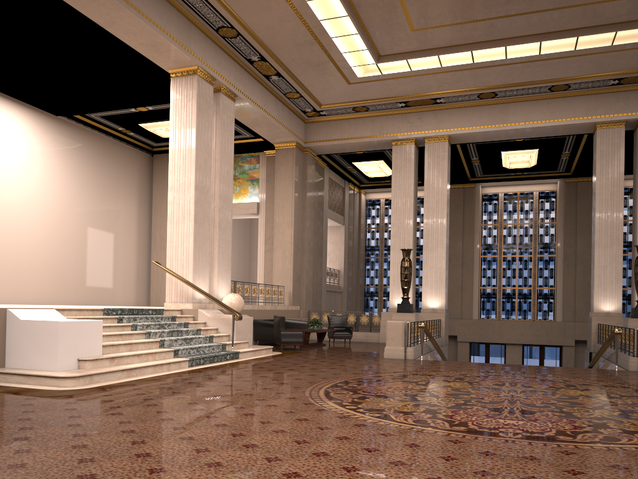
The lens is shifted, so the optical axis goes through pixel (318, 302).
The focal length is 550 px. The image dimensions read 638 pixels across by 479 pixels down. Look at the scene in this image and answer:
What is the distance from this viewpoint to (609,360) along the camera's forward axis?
41.0ft

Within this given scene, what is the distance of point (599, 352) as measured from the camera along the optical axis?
40.3 feet

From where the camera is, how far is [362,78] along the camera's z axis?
14967 mm

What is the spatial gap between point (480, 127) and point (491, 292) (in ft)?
29.0

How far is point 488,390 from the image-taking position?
7459 mm

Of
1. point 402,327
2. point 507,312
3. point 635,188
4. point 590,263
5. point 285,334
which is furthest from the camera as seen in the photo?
point 507,312

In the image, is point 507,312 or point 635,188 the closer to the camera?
point 635,188

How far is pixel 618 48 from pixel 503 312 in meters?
12.0

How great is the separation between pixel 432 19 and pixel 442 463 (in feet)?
36.6

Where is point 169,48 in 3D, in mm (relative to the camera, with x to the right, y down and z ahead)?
(-3093, -5251, 11377)

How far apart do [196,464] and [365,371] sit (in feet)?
19.2

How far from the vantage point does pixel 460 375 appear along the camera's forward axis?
911 centimetres

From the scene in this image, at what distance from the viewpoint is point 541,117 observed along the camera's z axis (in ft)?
51.3

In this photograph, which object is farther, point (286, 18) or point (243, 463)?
point (286, 18)

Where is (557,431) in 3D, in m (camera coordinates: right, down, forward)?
(2.15, 1.16, 4.94)

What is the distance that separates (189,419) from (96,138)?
14690 millimetres

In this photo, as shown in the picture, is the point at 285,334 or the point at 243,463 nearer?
the point at 243,463

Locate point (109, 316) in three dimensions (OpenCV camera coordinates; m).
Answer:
(-3.68, 0.24, 9.62)

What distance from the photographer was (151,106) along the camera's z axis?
49.8ft

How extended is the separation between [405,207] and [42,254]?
35.1 feet

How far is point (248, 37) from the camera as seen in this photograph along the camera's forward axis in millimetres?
12634

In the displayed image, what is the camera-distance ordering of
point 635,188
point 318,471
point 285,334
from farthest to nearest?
point 635,188
point 285,334
point 318,471

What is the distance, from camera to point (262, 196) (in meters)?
18.8
